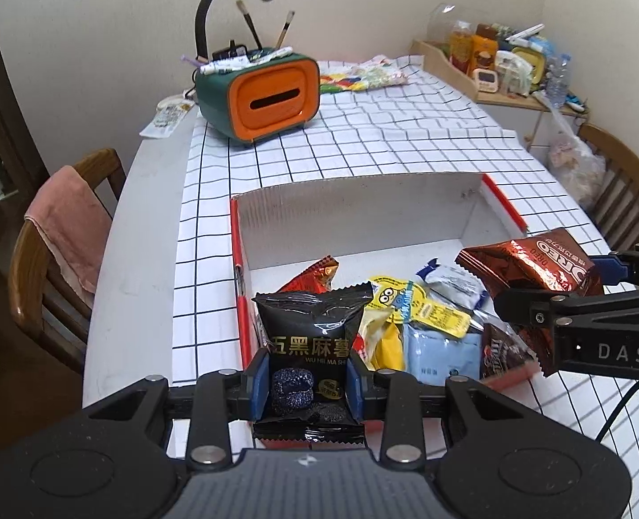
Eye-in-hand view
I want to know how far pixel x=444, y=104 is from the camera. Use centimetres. Approximately 72.3 centimetres.
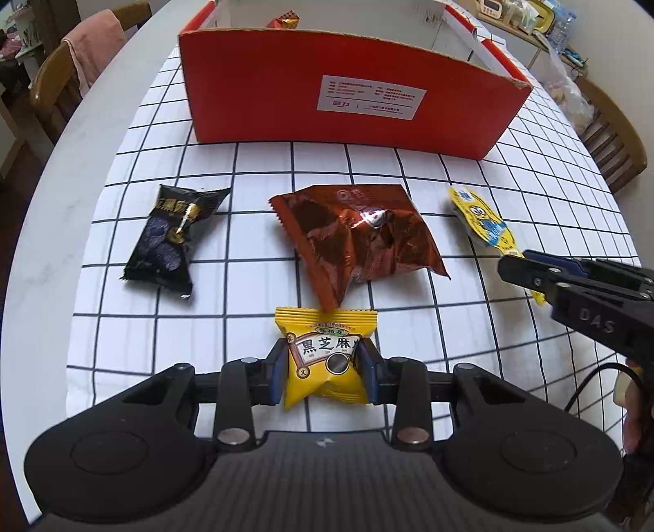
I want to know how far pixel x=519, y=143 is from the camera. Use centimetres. Approximately 31.4 centimetres.
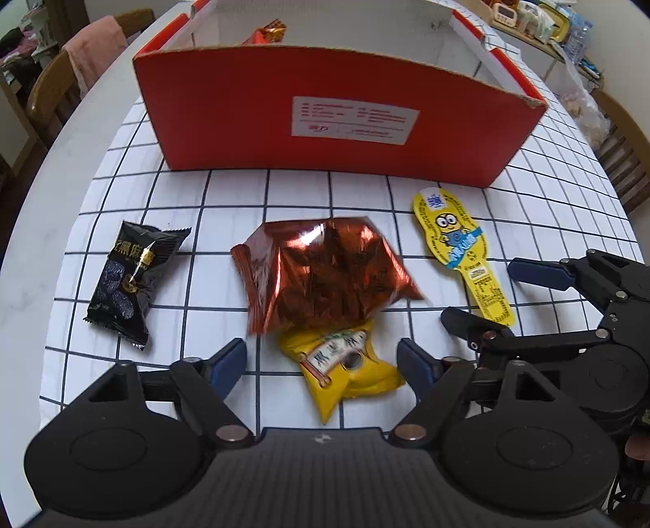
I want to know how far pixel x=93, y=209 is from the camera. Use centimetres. Approximately 20.1 centimetres.
